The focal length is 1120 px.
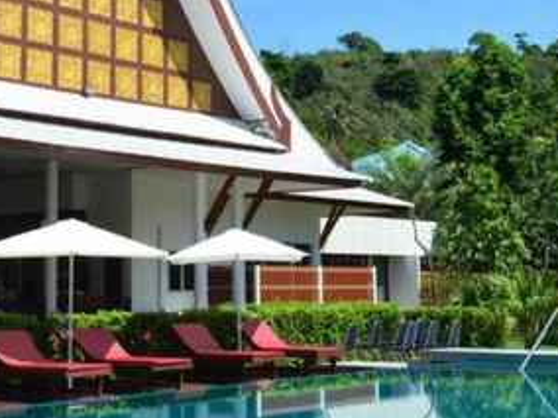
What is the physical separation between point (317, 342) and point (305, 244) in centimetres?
544

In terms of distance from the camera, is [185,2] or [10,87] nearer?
[10,87]

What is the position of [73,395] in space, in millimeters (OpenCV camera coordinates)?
(-2542, 2322, 13725)

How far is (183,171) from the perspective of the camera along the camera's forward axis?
20.1 m

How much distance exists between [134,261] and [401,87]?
59.5 metres

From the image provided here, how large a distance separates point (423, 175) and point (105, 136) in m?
27.8

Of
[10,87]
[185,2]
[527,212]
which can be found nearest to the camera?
[10,87]

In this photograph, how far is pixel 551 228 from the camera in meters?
28.8

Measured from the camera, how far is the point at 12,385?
1457cm

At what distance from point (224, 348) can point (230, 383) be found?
180cm

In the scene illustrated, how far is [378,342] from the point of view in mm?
21455

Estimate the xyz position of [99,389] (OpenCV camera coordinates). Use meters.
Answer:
(-2.25, 2.27, 13.92)

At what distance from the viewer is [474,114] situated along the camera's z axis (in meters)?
50.5

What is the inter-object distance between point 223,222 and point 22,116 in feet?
21.9

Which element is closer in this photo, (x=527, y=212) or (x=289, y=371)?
(x=289, y=371)

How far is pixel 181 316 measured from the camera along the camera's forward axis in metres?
17.3

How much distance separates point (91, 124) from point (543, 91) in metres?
42.2

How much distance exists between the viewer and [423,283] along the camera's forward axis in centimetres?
3013

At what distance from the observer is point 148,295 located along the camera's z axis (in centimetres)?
2115

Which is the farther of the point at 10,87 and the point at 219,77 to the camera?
the point at 219,77

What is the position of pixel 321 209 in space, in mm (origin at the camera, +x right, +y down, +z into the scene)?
(949, 5, 25992)

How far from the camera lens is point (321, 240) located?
82.2ft

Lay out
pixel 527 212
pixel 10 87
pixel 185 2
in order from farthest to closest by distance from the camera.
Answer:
pixel 527 212 > pixel 185 2 > pixel 10 87
